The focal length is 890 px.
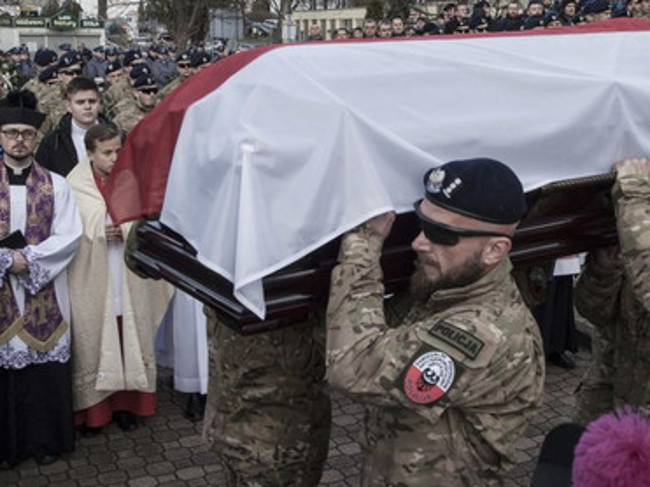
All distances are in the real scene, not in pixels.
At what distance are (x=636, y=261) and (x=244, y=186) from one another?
4.07 feet

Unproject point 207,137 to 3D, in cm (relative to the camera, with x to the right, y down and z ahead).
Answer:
(-36, -33, 273)

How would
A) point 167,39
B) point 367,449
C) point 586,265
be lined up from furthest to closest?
point 167,39
point 586,265
point 367,449

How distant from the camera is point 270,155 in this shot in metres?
2.52

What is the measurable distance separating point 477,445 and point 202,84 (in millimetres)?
1500

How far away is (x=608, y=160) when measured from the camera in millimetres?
2956

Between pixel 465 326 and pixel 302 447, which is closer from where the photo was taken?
pixel 465 326

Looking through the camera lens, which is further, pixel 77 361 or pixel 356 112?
pixel 77 361

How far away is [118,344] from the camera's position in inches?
218

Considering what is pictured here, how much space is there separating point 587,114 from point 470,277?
2.50ft

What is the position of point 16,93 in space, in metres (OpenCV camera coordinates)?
(-1.99, -0.97, 5.80)

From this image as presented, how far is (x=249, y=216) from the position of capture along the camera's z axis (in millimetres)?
2492

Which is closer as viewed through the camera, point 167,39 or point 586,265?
point 586,265

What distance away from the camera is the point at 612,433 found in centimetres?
169

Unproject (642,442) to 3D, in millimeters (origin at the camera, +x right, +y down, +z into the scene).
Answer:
(589, 368, 1634)

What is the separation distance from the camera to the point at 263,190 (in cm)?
254

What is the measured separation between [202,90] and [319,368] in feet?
3.54

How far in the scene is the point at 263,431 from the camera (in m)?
3.20

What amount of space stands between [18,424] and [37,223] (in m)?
1.16

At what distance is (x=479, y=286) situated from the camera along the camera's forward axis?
2.54 meters

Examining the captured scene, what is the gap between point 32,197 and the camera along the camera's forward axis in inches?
198

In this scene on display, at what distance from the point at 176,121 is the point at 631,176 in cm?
154

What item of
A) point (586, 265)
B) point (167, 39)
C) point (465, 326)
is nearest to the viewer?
point (465, 326)
